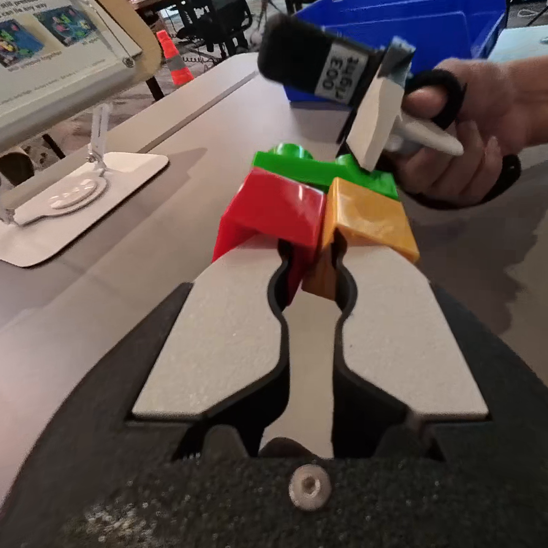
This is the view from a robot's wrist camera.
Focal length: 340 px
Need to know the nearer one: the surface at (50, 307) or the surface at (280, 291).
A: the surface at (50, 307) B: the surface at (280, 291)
B
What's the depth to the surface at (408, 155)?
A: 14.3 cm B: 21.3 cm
B
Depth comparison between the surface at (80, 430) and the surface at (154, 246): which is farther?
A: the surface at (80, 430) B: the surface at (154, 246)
B
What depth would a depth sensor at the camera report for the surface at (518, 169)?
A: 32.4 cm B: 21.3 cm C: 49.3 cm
B
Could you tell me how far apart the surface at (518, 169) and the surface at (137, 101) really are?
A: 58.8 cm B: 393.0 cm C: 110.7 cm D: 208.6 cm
B
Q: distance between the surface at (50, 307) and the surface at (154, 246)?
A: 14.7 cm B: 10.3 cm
B
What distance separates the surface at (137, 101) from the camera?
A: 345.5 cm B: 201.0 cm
A
